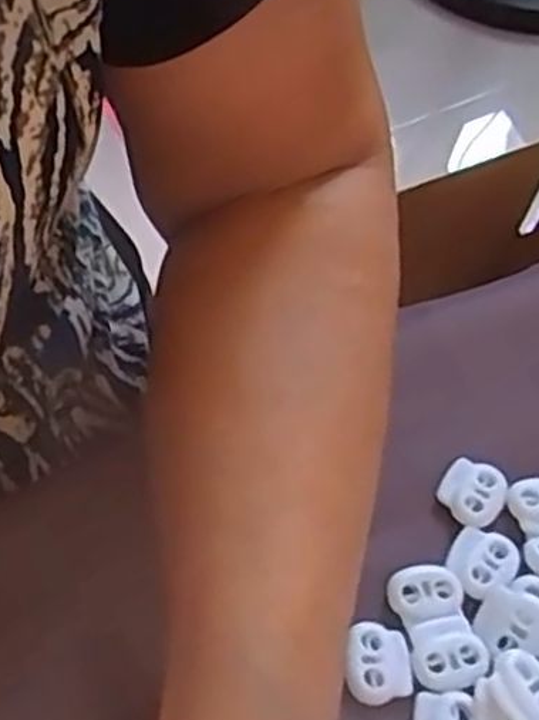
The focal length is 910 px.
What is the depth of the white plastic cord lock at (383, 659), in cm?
26.0
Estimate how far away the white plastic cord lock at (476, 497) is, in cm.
29.1
